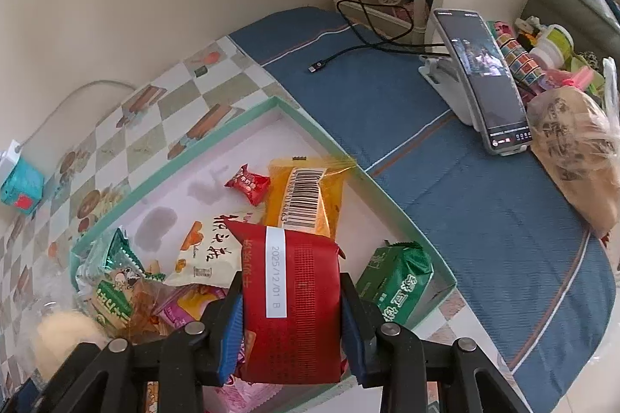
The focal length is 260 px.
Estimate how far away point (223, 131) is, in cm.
24.6
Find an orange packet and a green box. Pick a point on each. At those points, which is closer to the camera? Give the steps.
Orange packet: at (305, 195), depth ≈ 17.0 cm
Green box: at (396, 283), depth ≈ 13.2 cm
Compare the depths: 13.2 < 17.0
Closer to the camera: green box
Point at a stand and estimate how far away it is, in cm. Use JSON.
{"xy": [447, 87], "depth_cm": 24.3}
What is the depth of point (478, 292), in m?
0.157
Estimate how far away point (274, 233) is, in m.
0.114
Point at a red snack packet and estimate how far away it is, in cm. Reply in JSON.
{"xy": [292, 305], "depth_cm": 10.1}
